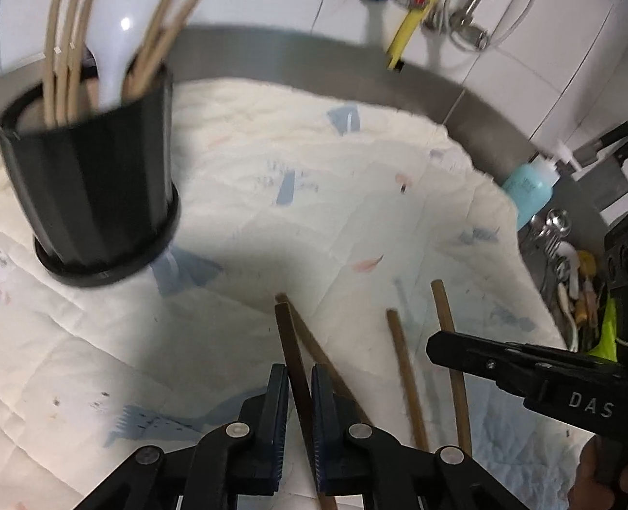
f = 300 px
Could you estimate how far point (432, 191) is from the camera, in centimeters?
32.7 centimeters.

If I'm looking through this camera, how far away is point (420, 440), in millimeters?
151 millimeters.

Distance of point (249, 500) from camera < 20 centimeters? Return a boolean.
True

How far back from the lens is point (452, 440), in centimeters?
15.6 centimeters.

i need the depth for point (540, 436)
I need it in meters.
0.171 meters.

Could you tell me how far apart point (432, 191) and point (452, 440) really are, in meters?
0.265 meters.

